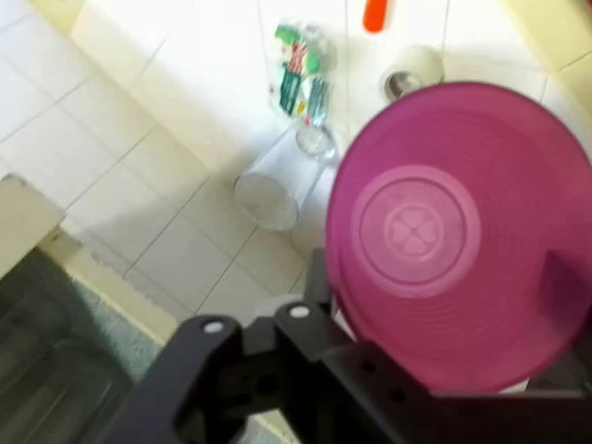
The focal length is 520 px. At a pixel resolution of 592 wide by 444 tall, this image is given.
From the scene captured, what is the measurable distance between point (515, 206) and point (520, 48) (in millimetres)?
407

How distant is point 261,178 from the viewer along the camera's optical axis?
0.683 m

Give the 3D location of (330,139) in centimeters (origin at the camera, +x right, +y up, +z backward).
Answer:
(4.5, 10.7, -67.6)

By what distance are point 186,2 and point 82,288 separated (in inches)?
15.27

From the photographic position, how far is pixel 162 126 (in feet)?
2.685

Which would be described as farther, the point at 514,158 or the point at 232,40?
the point at 232,40

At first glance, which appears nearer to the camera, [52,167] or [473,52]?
[473,52]

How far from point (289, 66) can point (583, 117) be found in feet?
1.065

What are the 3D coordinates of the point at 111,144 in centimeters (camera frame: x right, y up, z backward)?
(-25.8, 10.9, -76.0)

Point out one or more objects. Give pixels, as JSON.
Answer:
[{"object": "purple tumbler", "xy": [463, 234]}]

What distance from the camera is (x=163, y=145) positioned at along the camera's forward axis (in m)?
0.808

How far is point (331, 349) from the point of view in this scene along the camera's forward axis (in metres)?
0.100

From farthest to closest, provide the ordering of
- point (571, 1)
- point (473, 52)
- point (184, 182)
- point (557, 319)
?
point (184, 182) > point (473, 52) > point (571, 1) > point (557, 319)

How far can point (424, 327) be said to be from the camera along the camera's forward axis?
0.151m

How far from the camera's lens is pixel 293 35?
0.584 m

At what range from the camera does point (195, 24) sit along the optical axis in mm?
651

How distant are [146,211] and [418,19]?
452 millimetres

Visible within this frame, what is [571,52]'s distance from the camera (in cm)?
46.3
